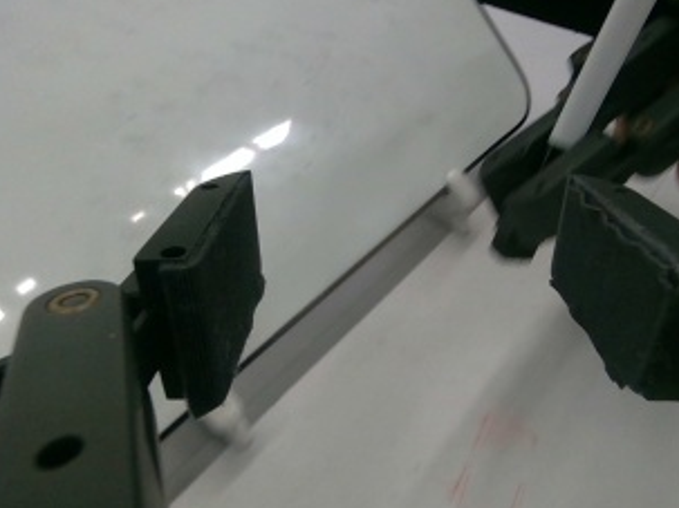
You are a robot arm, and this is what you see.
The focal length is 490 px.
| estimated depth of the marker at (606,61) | 14.2 cm |
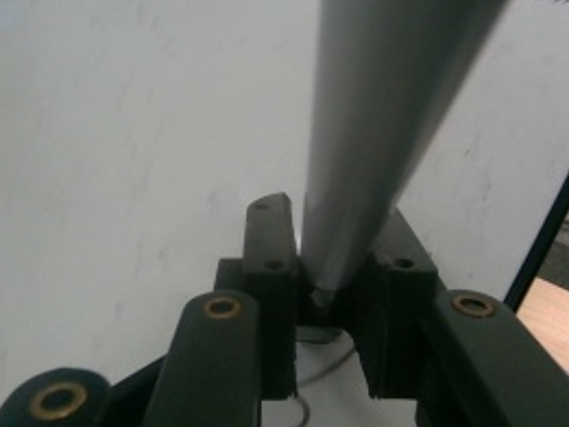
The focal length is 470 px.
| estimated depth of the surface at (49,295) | 15.3 cm |
